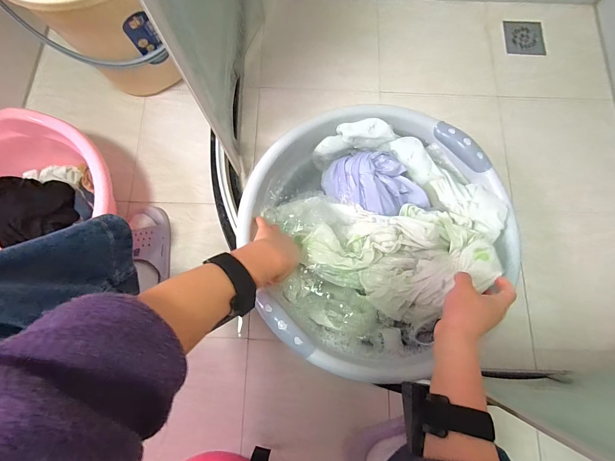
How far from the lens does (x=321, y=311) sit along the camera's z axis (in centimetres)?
48.5

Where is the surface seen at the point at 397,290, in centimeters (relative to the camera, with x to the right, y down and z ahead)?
(14.1, 9.3, 47.6)

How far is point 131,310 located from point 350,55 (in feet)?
2.613

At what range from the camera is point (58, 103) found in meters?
0.791

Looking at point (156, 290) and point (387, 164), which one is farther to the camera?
point (387, 164)

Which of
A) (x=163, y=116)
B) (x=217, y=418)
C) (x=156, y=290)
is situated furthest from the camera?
(x=163, y=116)

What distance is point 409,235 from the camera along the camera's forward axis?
0.460 m

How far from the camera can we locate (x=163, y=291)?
0.877ft

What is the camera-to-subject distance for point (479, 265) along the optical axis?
41.7 cm

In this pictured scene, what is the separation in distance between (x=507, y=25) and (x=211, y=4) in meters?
0.779

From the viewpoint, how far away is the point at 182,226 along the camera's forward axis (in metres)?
0.698

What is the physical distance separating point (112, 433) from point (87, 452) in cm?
1.4

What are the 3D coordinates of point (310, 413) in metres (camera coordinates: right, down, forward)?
(0.006, 0.386, 0.641)

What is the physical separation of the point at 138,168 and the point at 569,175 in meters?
1.013

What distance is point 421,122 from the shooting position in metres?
0.532

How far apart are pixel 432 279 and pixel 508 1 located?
87.1 centimetres

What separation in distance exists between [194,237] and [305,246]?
0.309 m

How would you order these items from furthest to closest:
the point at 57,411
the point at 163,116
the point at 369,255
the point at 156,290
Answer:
1. the point at 163,116
2. the point at 369,255
3. the point at 156,290
4. the point at 57,411

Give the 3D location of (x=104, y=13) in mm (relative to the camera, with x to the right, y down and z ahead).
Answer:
(-366, -391, 547)

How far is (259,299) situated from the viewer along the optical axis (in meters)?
0.441

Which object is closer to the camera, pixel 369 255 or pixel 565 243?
pixel 369 255

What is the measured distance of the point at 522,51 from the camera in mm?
803

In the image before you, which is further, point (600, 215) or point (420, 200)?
point (600, 215)
